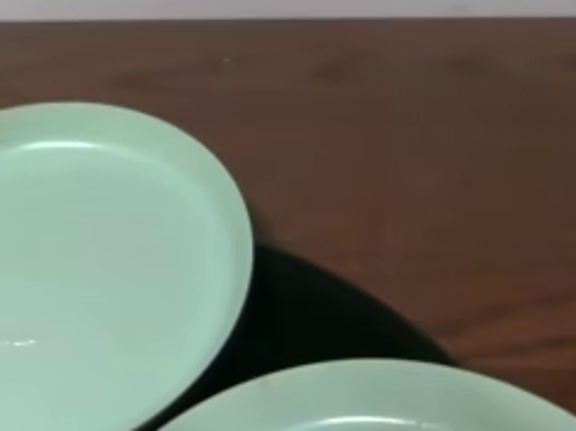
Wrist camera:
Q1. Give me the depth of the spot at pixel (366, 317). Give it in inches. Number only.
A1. 13.0

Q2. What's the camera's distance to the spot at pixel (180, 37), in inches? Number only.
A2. 22.7

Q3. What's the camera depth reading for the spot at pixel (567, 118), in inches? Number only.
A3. 19.1

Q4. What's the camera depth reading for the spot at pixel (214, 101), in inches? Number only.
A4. 19.8

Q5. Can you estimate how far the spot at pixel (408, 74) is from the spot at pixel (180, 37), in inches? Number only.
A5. 6.7

